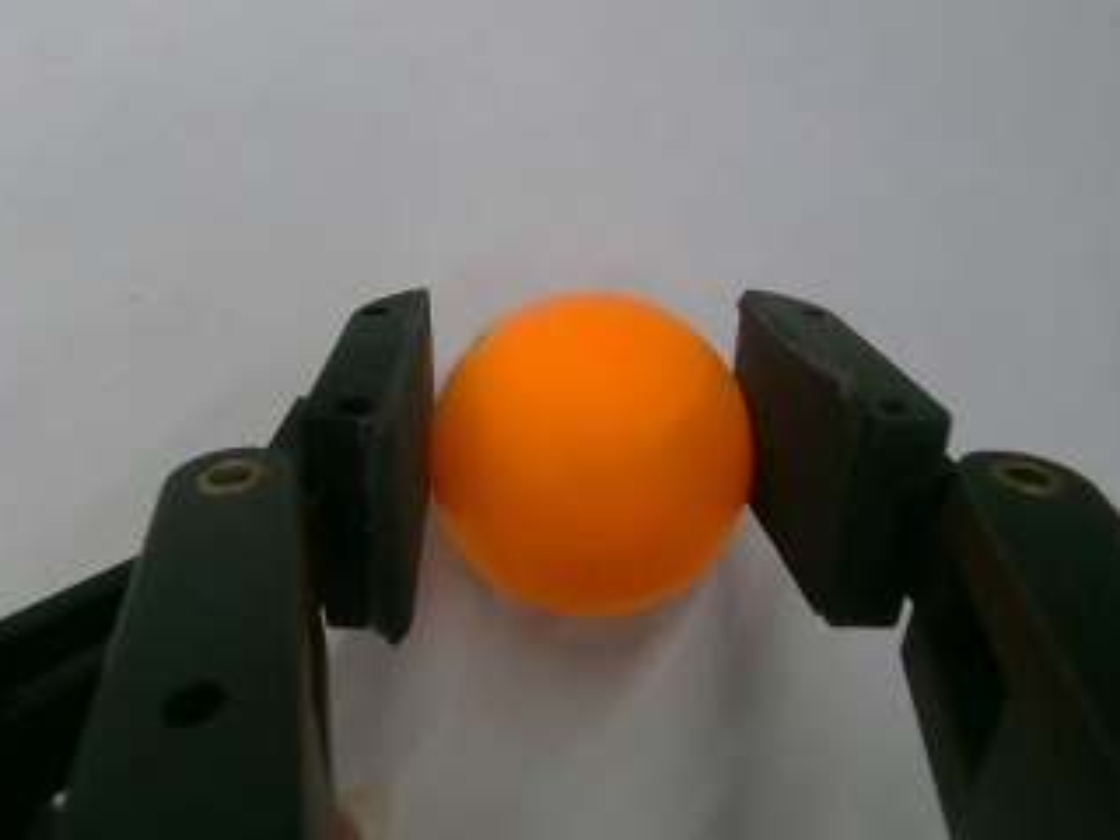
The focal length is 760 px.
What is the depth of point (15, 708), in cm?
6.6
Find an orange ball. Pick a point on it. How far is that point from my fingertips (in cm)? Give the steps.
Where the fingertips would meet: at (568, 387), depth ~ 10.8 cm
Orange ball: at (589, 456), depth ~ 8.6 cm
Ahead = object depth - fingertip depth = 8.6 - 10.8 = -2.2 cm
Right of the fingertips ~ 0.1 cm
Down from the fingertips ~ 0.9 cm
Total distance = sqrt(ahead**2 + right**2 + down**2) = sqrt((-2.2)**2 + 0.1**2 + 0.9**2) = 2.4 cm
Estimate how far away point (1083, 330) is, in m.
0.14
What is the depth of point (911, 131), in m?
0.15
